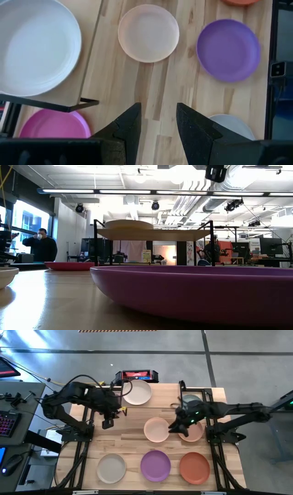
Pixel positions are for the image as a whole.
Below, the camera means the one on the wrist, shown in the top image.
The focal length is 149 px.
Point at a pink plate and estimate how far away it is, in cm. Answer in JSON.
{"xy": [52, 124], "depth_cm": 42.2}
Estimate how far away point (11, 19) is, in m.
0.295
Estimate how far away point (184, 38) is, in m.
0.472
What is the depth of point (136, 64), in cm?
45.7
